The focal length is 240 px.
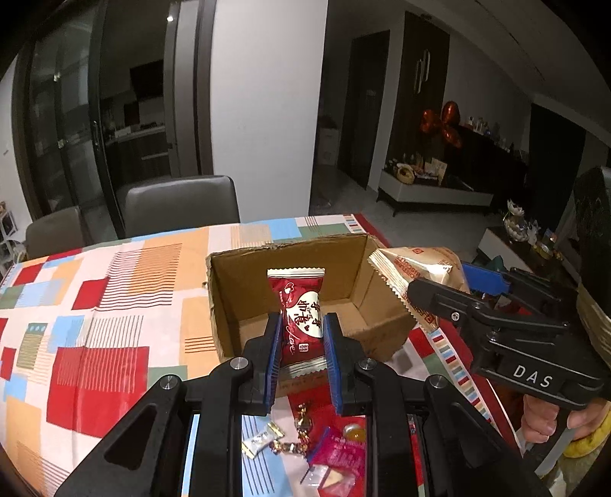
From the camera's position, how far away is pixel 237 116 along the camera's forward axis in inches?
41.11

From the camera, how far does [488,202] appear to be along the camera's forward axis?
100.96 inches

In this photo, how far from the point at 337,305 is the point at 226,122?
44.61 inches

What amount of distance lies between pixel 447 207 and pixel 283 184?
2299mm

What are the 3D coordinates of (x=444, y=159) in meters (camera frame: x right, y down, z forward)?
(1.662, -1.173, 2.201)

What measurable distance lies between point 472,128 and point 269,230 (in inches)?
121.67

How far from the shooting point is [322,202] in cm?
184.0

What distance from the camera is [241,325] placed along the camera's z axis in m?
0.359

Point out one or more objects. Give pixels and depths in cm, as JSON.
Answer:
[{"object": "desk", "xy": [114, 306], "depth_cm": 36.1}, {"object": "bag", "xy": [416, 267], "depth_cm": 14.3}, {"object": "open box", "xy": [366, 290], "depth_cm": 37.0}, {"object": "red packet", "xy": [300, 317], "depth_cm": 12.2}, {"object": "pink packet", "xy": [336, 455], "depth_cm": 20.3}]

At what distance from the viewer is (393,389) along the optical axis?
0.211 feet

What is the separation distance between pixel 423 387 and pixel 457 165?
320.7 centimetres

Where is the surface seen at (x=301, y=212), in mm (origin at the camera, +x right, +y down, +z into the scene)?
(-11, -317, 1558)

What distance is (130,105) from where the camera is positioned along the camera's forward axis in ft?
7.199

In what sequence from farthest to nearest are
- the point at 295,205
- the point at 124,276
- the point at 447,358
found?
the point at 295,205 → the point at 124,276 → the point at 447,358

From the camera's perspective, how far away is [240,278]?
309 millimetres

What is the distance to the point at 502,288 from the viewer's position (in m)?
0.125

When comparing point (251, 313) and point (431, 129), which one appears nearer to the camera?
point (251, 313)

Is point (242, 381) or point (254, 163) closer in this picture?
point (242, 381)
